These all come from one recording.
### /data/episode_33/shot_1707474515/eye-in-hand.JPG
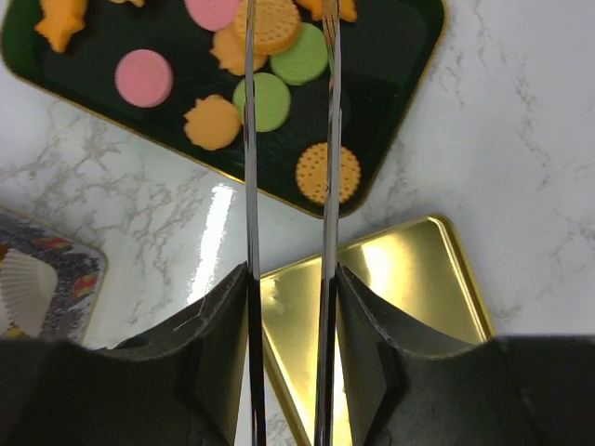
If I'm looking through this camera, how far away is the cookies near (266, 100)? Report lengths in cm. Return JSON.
{"value_cm": 27.4}
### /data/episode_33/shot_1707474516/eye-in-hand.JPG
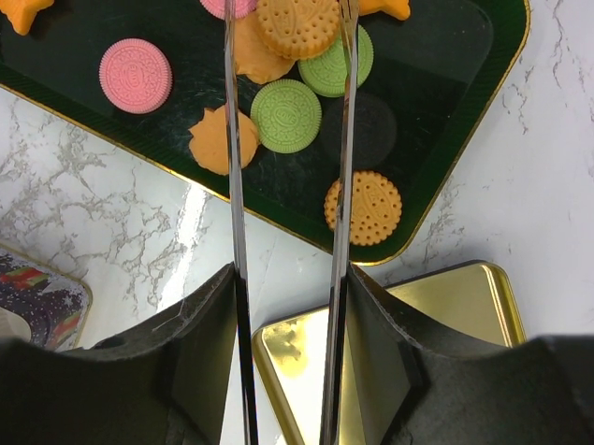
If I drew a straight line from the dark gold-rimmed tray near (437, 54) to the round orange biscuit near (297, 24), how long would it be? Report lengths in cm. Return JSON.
{"value_cm": 8.9}
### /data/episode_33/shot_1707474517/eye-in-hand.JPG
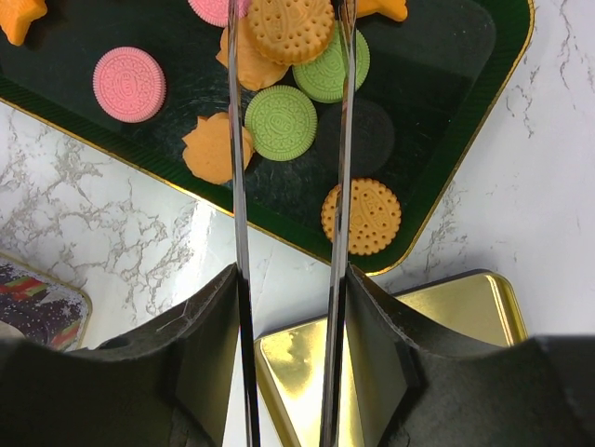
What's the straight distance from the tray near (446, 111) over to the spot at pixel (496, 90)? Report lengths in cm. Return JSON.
{"value_cm": 2.9}
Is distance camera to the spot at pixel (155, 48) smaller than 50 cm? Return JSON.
{"value": true}
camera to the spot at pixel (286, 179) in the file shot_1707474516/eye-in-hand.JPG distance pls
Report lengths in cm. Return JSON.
{"value_cm": 23.8}
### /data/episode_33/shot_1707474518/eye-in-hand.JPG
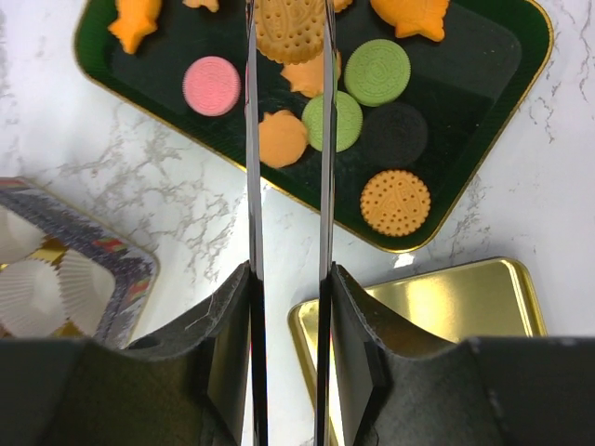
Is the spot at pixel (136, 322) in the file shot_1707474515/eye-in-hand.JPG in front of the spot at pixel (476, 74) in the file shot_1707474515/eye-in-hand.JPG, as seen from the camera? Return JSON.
{"value": false}
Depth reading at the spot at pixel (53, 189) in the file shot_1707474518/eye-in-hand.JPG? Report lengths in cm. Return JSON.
{"value_cm": 32.8}
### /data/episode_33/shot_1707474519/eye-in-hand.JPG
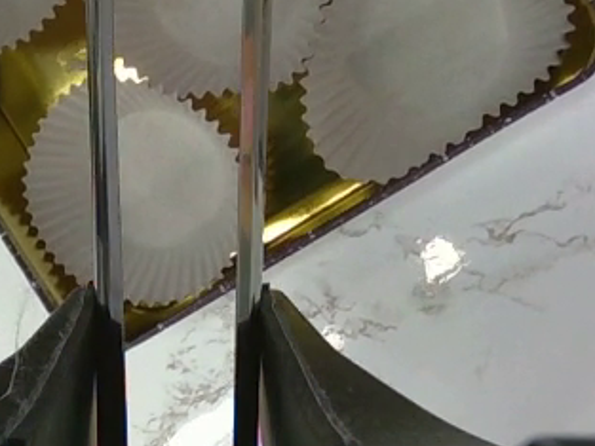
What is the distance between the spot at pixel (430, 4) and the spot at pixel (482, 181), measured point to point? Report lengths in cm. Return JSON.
{"value_cm": 6.4}
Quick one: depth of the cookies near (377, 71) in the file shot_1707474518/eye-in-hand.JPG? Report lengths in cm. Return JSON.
{"value_cm": 25.2}
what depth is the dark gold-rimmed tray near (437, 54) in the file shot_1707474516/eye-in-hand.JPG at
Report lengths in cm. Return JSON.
{"value_cm": 22.3}
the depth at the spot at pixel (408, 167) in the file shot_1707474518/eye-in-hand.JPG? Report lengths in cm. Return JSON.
{"value_cm": 26.3}
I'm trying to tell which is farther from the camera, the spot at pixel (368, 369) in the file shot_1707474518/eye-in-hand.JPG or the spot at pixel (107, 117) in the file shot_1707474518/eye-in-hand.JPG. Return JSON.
{"value": "spot at pixel (107, 117) in the file shot_1707474518/eye-in-hand.JPG"}
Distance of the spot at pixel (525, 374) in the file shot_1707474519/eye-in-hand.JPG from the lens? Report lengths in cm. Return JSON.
{"value_cm": 26.3}
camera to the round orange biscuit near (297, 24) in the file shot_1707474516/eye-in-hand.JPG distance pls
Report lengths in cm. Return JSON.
{"value_cm": 20.0}
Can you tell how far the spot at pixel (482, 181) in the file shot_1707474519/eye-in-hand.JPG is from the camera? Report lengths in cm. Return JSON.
{"value_cm": 25.2}
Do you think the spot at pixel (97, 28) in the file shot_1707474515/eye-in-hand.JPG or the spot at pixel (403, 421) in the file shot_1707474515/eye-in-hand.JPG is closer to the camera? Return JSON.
{"value": "spot at pixel (403, 421) in the file shot_1707474515/eye-in-hand.JPG"}
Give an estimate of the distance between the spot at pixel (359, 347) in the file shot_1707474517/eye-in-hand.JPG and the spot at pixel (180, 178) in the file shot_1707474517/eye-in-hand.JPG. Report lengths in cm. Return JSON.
{"value_cm": 15.9}
